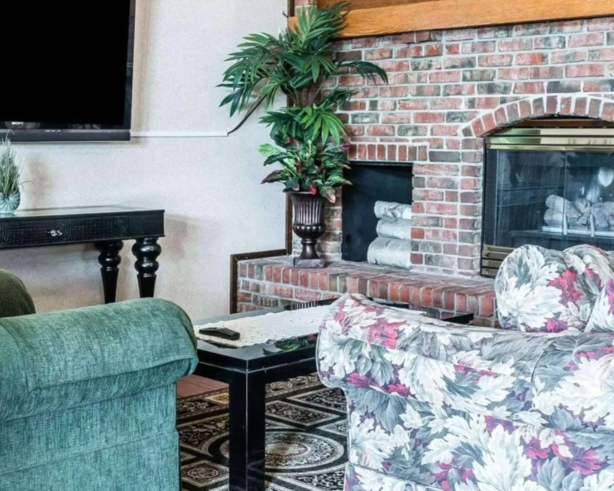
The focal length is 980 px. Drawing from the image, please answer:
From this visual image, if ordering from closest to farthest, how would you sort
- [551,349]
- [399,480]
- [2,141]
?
[551,349] → [399,480] → [2,141]

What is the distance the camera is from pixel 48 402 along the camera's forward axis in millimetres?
2384

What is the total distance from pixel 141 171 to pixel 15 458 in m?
2.97

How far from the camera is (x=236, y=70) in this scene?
210 inches

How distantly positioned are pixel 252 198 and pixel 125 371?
3.32m

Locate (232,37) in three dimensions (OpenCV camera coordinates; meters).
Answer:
(-0.42, -1.17, 5.56)

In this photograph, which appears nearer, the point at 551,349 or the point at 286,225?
the point at 551,349

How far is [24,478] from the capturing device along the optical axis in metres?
2.40

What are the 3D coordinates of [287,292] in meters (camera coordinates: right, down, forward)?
(-0.11, 0.26, 5.47)

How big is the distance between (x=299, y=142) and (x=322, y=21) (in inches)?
26.0

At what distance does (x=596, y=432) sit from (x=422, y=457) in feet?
1.56

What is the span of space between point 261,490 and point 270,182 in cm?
263

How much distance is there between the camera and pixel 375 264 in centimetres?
553

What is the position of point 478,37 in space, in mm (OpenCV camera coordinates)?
(865, -1050, 4920)

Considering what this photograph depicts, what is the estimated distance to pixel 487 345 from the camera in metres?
2.09

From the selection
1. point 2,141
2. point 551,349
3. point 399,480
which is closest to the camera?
point 551,349

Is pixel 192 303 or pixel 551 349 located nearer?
pixel 551 349

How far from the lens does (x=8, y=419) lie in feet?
7.63

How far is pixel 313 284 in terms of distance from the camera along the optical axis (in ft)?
17.4

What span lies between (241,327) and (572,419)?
1892 millimetres

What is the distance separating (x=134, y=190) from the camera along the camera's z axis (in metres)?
5.18

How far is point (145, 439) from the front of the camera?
2.65 metres

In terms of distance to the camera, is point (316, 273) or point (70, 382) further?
point (316, 273)
